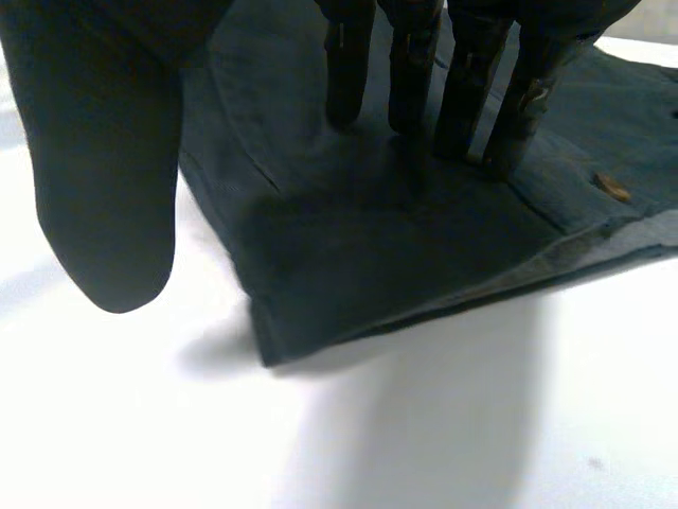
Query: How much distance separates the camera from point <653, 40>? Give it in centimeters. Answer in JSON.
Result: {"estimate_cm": 59.9}
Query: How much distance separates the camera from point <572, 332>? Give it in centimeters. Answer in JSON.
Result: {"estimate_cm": 29.1}
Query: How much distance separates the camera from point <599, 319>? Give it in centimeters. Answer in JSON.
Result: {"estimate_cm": 29.6}
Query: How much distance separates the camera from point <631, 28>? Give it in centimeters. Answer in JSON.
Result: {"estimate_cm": 61.0}
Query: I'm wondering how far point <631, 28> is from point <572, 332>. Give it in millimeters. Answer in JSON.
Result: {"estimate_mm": 568}
